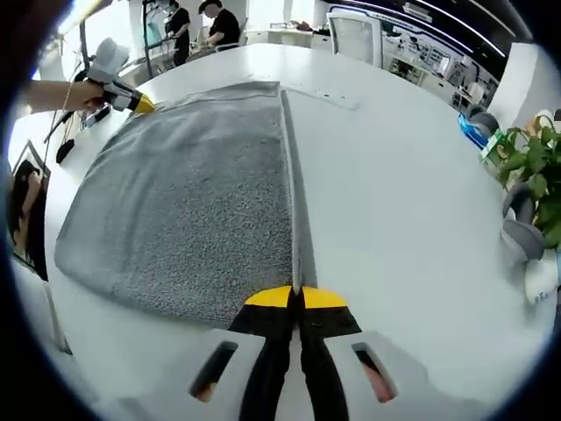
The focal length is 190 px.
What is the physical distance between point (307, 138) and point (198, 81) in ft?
1.205

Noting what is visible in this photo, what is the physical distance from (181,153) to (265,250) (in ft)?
0.498

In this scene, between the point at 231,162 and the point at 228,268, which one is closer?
the point at 228,268

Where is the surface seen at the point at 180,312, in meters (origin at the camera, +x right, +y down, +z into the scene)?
(-0.081, 0.079, 0.101)

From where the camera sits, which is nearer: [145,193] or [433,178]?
[145,193]

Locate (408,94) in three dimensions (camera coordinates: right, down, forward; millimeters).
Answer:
(370, -344, 413)

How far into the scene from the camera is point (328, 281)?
0.126m

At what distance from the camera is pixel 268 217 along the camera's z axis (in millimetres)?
146

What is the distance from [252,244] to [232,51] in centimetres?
91.9

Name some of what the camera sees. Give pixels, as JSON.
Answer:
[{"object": "plant", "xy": [535, 171]}]

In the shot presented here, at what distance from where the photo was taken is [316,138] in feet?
0.713

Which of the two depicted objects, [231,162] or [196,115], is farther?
[196,115]

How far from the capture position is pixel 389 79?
48.2 centimetres

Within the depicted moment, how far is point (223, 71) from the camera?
1.272 feet

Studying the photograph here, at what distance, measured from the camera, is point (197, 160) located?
0.579 feet

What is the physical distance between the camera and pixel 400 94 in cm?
39.0

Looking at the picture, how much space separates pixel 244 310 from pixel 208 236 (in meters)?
0.075

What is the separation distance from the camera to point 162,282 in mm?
110
